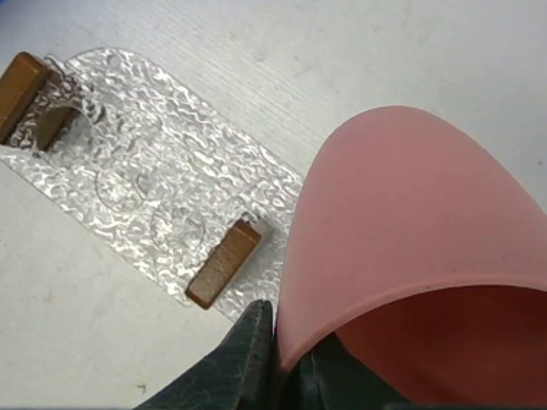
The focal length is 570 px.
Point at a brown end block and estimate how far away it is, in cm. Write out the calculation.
Pixel: (243, 238)
Endpoints: (195, 301), (252, 226)
Span in pixels = sqrt((252 - 195)^2 + (301 - 226)^2) = 94 px
Real span ≈ 5.8 cm
Depth = focal length * real span / span in pixels = 570 * 5.8 / 94 = 35.2 cm
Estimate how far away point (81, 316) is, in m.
0.445
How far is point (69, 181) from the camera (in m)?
0.431
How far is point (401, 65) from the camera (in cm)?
41.1
